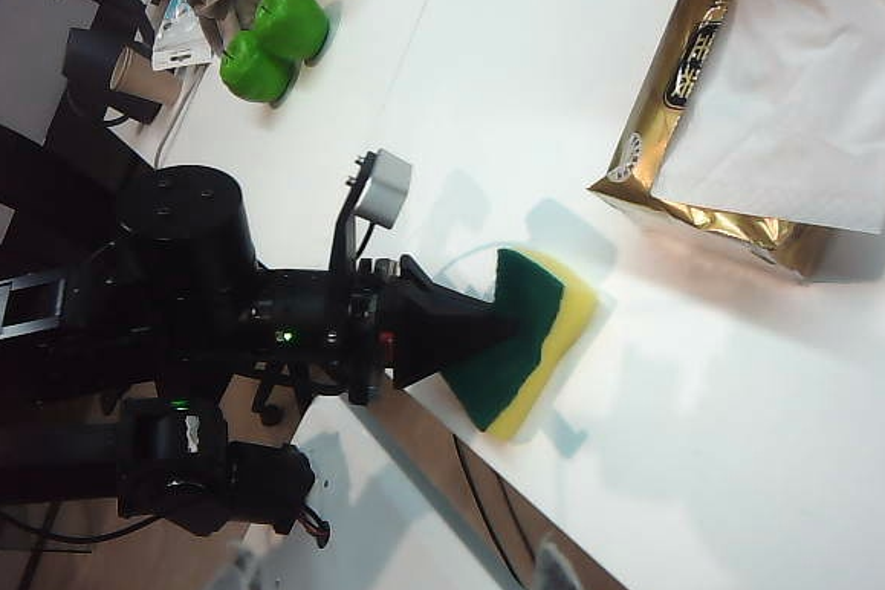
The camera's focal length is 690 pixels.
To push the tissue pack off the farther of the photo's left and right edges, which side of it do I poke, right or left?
right
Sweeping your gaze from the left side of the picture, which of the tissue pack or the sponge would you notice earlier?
the sponge
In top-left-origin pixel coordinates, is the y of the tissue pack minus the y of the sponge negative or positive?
negative
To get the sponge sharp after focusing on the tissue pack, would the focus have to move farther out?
yes
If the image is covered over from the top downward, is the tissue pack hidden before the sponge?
yes
